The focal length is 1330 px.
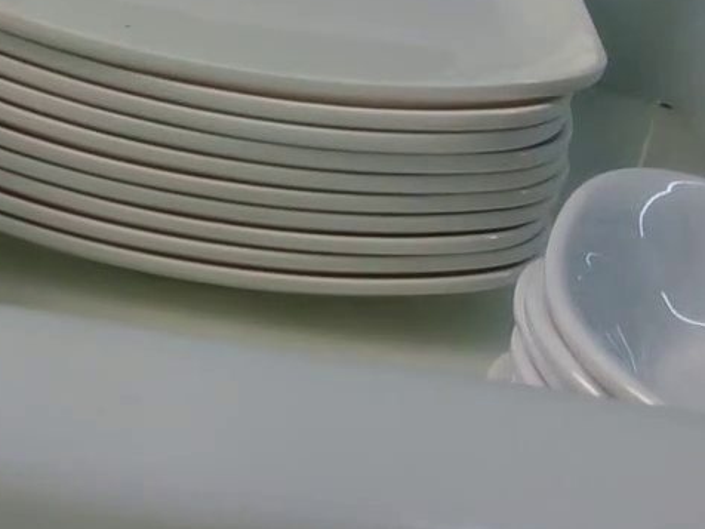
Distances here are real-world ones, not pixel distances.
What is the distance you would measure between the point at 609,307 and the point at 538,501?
173 millimetres

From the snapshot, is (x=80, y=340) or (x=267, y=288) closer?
(x=80, y=340)

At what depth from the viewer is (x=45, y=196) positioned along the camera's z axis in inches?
15.85

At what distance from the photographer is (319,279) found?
1.372ft

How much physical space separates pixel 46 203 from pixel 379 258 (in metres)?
0.104

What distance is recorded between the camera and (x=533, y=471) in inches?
5.82

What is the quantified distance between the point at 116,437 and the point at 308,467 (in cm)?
2.1

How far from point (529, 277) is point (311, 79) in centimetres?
11.3

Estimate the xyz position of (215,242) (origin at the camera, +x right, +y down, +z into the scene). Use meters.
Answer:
(-0.042, -0.007, 0.412)

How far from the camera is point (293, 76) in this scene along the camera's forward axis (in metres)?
0.386

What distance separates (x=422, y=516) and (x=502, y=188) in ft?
0.942

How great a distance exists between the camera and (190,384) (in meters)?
0.151

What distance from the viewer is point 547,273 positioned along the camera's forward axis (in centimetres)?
29.5

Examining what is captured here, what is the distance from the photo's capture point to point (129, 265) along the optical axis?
1.353ft

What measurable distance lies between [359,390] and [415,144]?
246mm

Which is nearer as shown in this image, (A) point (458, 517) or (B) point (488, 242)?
(A) point (458, 517)

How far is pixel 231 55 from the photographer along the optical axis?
16.33 inches

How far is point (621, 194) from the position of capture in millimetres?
327

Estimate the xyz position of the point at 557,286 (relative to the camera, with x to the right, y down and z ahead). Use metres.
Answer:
(0.042, 0.005, 0.291)

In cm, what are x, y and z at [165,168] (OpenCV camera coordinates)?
(-5.6, -2.9, 39.8)

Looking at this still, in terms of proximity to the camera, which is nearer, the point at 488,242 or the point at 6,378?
the point at 6,378
